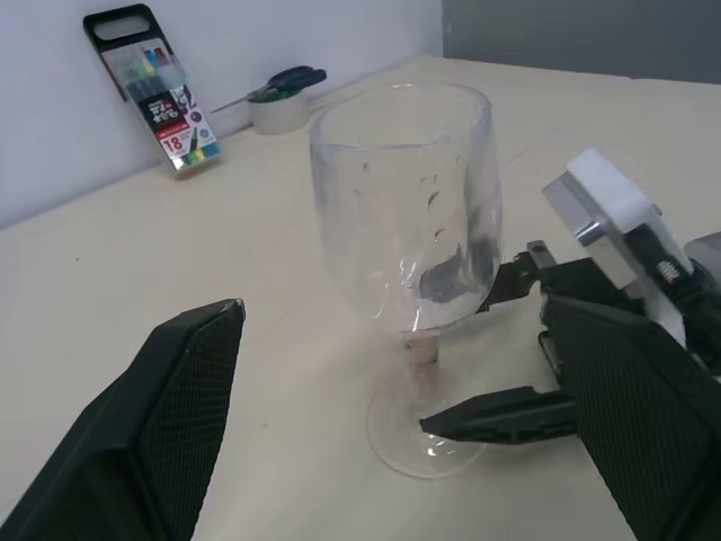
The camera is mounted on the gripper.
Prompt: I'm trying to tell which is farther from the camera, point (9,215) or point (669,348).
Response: point (9,215)

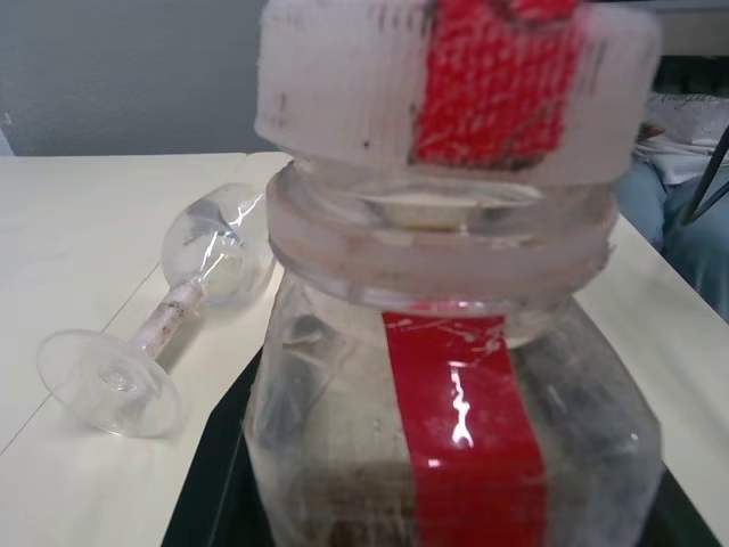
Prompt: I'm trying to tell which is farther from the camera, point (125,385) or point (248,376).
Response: point (125,385)

